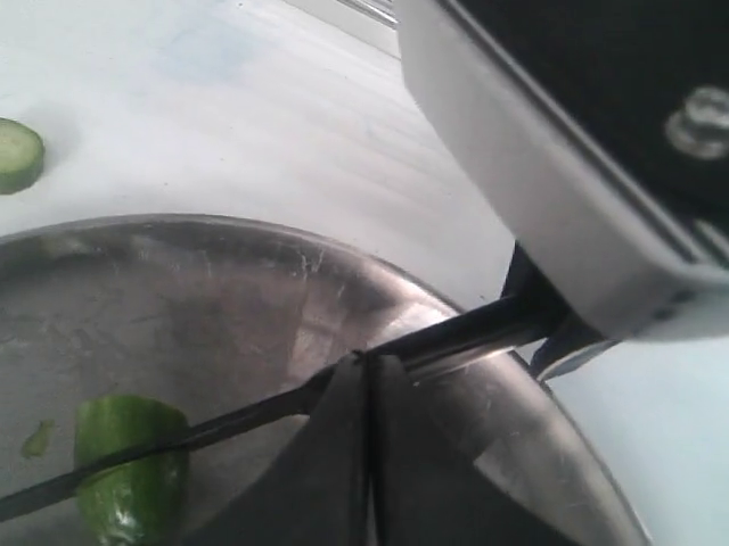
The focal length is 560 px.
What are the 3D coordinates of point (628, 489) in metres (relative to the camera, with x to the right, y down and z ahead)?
(0.090, 0.082, 0.192)

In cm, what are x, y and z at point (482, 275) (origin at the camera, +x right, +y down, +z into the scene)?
(5.0, 1.2, 23.4)

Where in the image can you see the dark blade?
[228,425]

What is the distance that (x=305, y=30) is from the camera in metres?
0.31

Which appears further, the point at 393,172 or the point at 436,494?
the point at 393,172

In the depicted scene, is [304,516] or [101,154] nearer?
[304,516]

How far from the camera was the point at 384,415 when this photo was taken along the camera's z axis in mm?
90

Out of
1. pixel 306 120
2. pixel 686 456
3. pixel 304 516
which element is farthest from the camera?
pixel 306 120

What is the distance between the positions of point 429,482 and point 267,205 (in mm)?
167

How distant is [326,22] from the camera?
32.1 centimetres

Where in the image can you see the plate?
(170, 296)

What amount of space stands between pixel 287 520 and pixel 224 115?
0.707ft

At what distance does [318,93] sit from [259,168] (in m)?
0.06

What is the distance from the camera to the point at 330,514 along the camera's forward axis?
64mm

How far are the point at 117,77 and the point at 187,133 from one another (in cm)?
4.3

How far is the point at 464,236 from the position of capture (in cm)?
24.6

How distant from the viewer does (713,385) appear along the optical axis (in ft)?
0.76

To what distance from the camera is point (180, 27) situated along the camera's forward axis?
282 millimetres

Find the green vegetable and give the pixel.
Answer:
[131, 472]

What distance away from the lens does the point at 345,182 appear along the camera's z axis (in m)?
0.25
